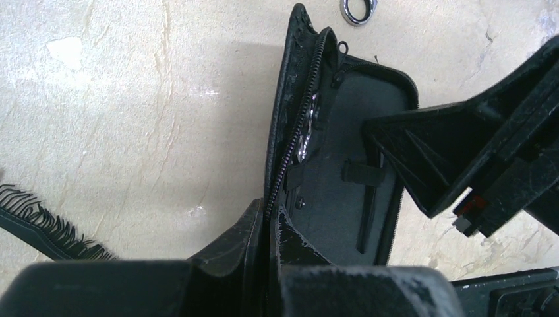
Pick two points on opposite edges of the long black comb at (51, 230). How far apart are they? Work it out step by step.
Physical size: about 2.2 cm
Opposite edges: (39, 251), (60, 217)
Apparent size = sqrt((60 - 39)^2 + (251 - 217)^2) = 40 px
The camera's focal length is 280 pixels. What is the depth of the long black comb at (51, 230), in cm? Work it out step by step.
Distance = focal length * physical size / apparent size = 280 * 2.2 / 40 = 15.4 cm
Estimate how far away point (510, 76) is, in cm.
12.1
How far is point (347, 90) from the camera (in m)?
0.210
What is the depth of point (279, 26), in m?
0.197
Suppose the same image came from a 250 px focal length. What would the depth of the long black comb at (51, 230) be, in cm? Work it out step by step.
Distance = focal length * physical size / apparent size = 250 * 2.2 / 40 = 13.8 cm
